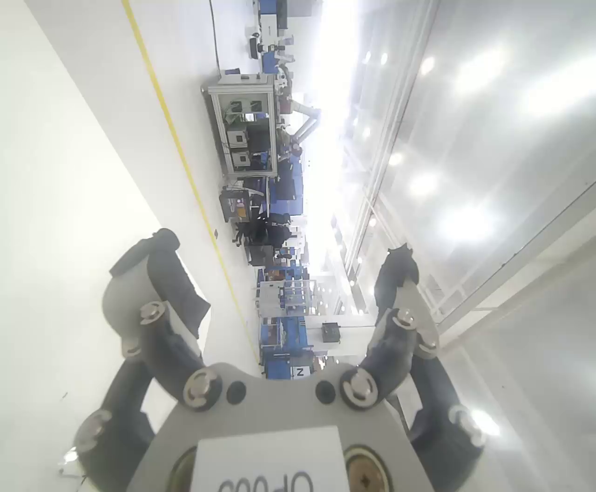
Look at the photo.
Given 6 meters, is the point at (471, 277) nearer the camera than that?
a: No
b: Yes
b
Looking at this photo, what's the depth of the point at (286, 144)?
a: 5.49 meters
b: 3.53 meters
b
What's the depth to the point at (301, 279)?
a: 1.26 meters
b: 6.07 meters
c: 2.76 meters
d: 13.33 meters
b
